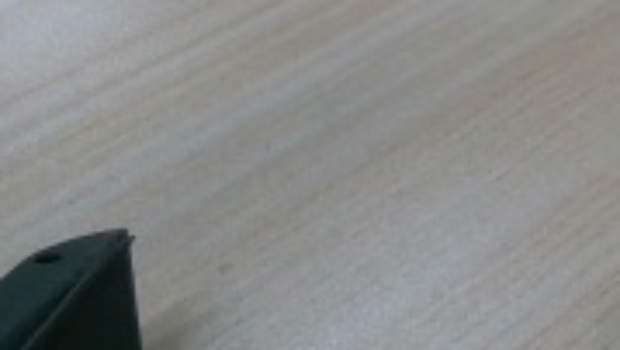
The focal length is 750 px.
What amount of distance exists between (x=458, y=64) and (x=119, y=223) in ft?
0.205

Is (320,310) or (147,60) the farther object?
(147,60)

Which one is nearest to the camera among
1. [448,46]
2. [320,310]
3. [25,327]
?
[25,327]

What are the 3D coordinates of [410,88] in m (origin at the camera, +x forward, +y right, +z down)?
(0.129, 0.017, -0.015)

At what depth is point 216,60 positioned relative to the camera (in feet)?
0.442

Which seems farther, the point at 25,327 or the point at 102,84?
the point at 102,84

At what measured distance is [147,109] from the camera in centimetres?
13.0

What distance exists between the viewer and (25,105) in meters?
0.132

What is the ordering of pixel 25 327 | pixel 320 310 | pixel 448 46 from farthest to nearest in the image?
pixel 448 46
pixel 320 310
pixel 25 327

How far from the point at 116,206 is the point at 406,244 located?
4.6cm

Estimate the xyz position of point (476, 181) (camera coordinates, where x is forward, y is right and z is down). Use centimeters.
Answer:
(11.8, 2.7, 0.1)

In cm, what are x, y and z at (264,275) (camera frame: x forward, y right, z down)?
(11.3, -0.6, 1.5)

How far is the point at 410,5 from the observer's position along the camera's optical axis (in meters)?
0.138

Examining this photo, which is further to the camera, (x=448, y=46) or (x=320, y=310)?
(x=448, y=46)

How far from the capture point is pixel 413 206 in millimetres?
117

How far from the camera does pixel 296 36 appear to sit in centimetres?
13.6

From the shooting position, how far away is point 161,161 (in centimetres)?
12.4

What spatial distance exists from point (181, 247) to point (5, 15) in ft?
0.197

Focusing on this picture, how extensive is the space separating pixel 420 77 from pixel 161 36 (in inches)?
1.85

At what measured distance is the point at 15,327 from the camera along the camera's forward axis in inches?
2.69

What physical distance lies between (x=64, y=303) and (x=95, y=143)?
2.25 inches

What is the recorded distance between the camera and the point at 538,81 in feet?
0.418

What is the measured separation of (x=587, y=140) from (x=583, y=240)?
19 mm
